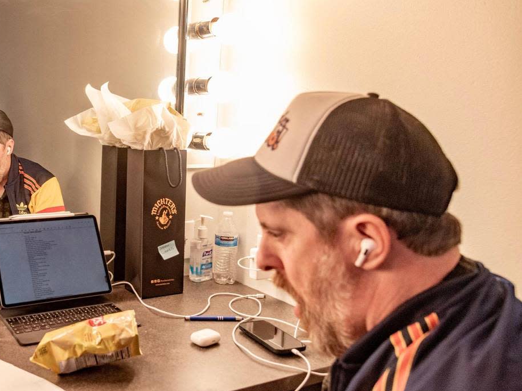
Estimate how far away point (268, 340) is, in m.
1.242
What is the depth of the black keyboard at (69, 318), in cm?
126.9
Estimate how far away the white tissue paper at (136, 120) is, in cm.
150.3
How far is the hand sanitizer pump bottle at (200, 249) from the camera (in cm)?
165.1
